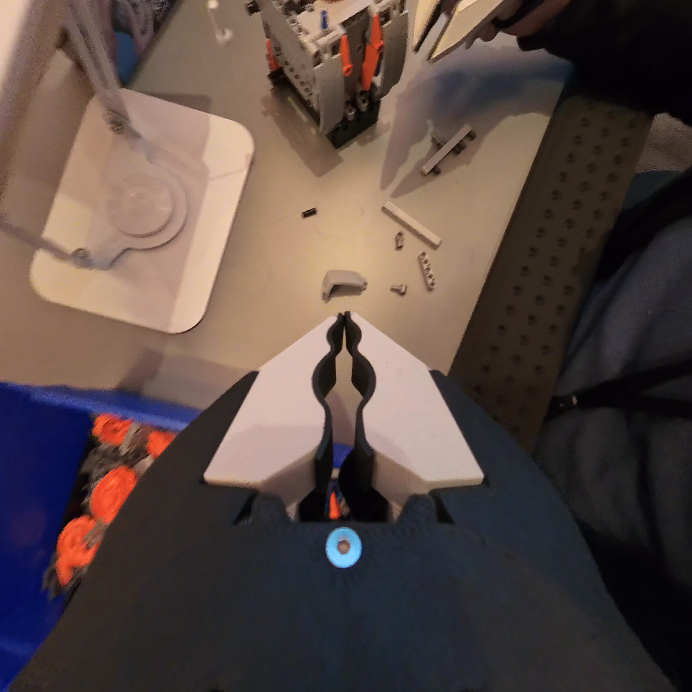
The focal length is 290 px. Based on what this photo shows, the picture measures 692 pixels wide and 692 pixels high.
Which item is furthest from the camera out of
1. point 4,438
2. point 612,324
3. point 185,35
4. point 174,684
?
point 185,35

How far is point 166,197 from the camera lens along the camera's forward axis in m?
0.28

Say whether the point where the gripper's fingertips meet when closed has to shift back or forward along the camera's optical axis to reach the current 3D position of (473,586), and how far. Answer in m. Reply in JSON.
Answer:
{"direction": "back", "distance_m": 0.107}

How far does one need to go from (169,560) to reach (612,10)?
0.45 meters

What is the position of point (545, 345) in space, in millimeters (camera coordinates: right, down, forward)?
(195, -1, 284)

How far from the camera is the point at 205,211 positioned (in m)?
0.29

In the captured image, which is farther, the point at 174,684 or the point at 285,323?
the point at 285,323

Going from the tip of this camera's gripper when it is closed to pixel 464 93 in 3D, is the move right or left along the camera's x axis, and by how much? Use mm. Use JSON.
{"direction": "right", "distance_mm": 129}

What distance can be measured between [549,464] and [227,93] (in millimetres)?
502

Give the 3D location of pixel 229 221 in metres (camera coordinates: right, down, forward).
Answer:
(-0.118, -0.126, 0.294)

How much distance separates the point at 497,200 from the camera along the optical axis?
313 millimetres

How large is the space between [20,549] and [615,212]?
0.61m

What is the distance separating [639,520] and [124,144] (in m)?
0.56

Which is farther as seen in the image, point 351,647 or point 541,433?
point 541,433

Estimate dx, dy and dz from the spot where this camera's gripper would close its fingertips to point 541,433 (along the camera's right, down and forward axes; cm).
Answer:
(20.0, 10.5, 14.5)

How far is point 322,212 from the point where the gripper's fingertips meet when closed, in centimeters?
19.7

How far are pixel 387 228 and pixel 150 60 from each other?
30.1cm

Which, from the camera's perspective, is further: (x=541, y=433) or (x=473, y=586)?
(x=541, y=433)

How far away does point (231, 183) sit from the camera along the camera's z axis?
29.6cm

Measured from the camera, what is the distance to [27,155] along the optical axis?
0.949 ft

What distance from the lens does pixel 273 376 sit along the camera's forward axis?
9.3 centimetres

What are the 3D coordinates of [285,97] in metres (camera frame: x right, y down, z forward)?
(-0.064, -0.263, 0.307)

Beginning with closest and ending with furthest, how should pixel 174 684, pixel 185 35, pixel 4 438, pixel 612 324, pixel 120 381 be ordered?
pixel 174 684 < pixel 4 438 < pixel 612 324 < pixel 120 381 < pixel 185 35

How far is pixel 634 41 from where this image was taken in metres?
0.26

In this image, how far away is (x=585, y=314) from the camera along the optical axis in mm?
282

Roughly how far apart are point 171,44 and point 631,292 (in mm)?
501

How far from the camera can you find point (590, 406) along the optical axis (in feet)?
0.84
